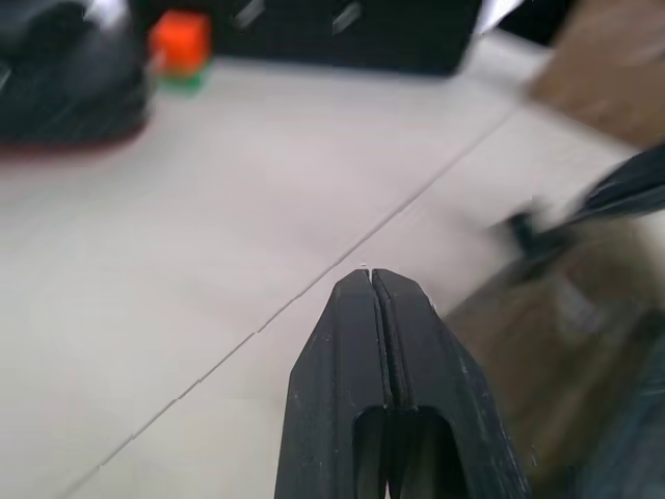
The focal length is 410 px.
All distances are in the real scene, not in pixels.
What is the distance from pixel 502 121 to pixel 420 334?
1.261ft

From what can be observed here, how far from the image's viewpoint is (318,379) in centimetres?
6.3

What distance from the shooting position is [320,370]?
6.5 centimetres

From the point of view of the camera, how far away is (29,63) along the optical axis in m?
0.24

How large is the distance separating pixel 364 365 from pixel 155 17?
0.41m

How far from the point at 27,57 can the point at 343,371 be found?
0.932ft

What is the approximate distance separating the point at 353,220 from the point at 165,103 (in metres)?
0.19

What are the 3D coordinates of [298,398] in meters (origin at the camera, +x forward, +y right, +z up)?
(0.062, -0.005, -0.022)

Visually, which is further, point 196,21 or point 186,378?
point 196,21

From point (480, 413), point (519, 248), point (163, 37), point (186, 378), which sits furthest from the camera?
point (163, 37)

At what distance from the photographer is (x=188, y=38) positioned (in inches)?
13.29

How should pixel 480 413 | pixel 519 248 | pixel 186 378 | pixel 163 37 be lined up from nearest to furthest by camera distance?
1. pixel 480 413
2. pixel 186 378
3. pixel 519 248
4. pixel 163 37

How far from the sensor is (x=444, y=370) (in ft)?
0.21

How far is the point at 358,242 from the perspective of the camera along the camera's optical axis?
0.25m

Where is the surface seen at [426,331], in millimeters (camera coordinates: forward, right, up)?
(70, 16, -14)

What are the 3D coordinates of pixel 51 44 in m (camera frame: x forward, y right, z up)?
(0.248, -0.172, 0.127)

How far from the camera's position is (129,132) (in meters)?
0.30

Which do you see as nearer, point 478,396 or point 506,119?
point 478,396

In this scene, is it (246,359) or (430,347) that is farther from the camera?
(246,359)

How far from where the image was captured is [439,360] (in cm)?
6.5

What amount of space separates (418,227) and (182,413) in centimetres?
17.4

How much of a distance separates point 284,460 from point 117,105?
30.1cm

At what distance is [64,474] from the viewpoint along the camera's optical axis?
14.9 cm
